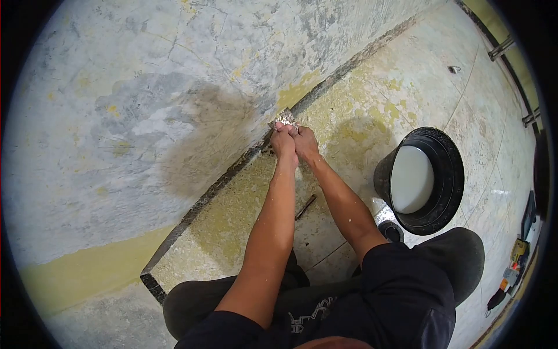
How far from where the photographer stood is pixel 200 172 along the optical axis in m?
0.41

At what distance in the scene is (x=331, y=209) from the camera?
0.42 metres

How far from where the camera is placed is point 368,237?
1.066ft

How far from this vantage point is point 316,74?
0.40 metres

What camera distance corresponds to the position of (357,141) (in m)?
0.53

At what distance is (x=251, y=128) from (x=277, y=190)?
0.538 feet

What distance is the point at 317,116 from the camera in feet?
1.82

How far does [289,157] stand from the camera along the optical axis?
0.41 metres

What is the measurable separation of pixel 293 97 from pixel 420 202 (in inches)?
17.80

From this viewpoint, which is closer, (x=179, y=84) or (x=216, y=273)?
(x=179, y=84)

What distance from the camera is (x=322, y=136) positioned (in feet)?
1.82

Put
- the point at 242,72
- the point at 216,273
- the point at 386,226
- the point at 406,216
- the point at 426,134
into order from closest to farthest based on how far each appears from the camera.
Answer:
the point at 242,72
the point at 426,134
the point at 406,216
the point at 386,226
the point at 216,273

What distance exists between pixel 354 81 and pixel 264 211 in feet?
1.74

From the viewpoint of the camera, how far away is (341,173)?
0.54 m

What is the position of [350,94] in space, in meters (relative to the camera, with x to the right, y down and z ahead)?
(0.257, -0.275, 0.525)

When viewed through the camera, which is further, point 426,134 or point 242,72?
point 426,134

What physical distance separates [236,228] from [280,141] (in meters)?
0.38

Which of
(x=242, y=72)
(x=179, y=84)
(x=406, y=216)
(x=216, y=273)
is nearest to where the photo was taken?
(x=179, y=84)

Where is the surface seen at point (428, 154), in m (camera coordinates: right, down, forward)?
(0.426, -0.058, 0.356)

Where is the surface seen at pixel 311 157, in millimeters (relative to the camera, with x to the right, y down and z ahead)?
(93, -44, 448)

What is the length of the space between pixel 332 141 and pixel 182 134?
0.45 meters

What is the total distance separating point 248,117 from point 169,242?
66.7cm

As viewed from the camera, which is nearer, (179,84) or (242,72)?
(179,84)
